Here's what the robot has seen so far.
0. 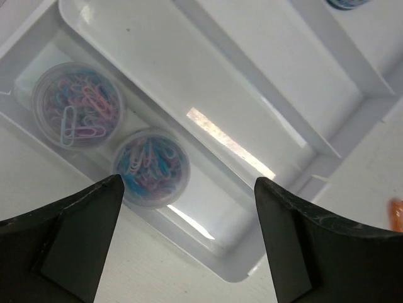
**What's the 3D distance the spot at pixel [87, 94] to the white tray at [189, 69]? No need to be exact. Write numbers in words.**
Nine centimetres.

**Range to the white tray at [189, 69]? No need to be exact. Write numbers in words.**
Twenty-three centimetres.

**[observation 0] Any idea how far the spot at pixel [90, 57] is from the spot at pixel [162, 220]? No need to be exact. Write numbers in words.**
Sixteen centimetres.

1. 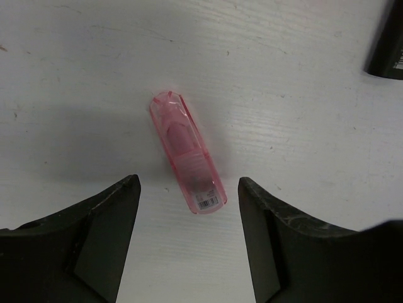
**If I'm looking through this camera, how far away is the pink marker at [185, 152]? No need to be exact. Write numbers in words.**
Fifteen centimetres.

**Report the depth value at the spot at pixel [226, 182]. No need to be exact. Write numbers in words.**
Seventeen centimetres.

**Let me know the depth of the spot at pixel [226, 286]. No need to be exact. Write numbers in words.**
Twenty-two centimetres.

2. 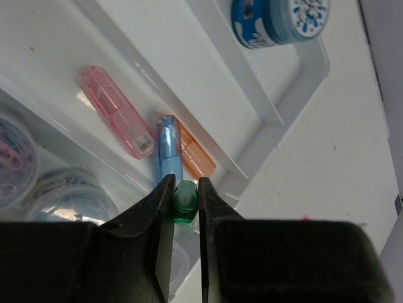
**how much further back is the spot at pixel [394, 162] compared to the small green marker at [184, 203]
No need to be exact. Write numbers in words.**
Fifty-eight centimetres.

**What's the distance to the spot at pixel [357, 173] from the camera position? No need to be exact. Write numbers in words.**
Fifty-four centimetres.

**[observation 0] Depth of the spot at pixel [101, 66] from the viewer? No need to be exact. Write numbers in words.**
Twenty-one centimetres.

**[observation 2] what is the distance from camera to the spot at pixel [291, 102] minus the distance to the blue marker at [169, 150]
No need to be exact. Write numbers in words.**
Nine centimetres.

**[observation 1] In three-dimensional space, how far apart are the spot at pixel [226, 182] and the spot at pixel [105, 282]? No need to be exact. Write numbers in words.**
Ten centimetres.

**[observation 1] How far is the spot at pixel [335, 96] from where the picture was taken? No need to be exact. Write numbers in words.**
Fifteen centimetres.

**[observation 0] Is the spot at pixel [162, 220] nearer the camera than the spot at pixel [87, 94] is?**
No.

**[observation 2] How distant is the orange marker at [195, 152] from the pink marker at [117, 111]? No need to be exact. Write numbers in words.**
Nine centimetres.

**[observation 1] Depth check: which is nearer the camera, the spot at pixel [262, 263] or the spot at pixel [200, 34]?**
The spot at pixel [262, 263].

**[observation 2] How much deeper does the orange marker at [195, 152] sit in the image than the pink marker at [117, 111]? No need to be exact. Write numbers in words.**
Five centimetres.

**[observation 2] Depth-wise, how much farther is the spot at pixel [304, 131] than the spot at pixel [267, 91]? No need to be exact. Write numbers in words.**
Eight centimetres.

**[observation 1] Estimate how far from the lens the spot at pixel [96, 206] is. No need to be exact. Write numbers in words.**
Nine centimetres.

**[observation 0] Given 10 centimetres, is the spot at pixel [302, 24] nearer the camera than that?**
No.

